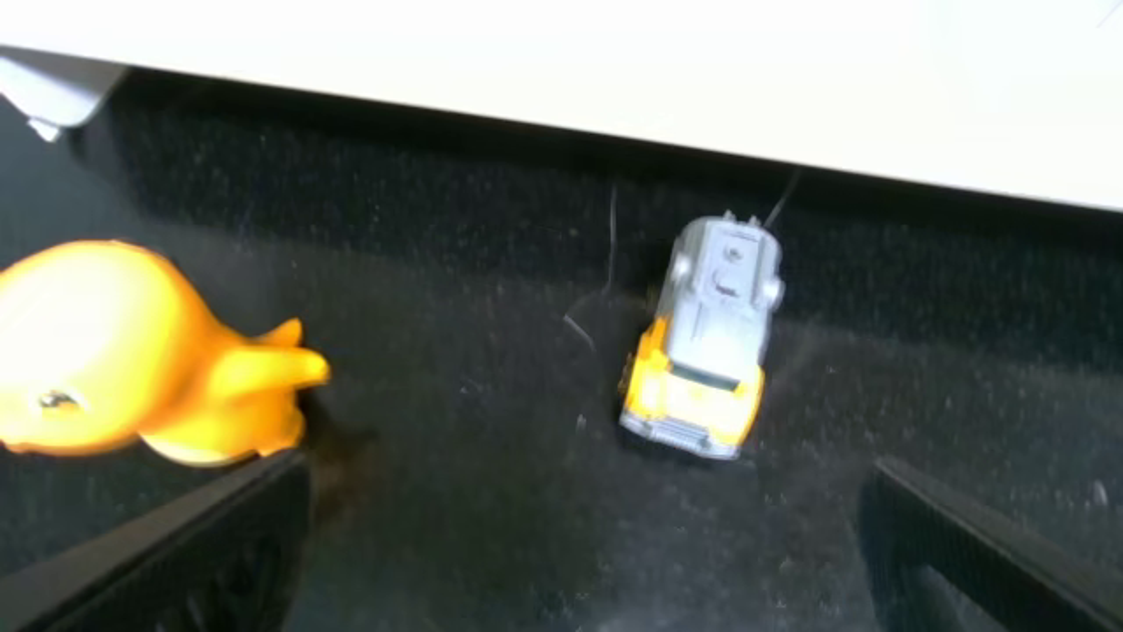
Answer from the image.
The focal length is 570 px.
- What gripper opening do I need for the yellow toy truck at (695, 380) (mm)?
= 50
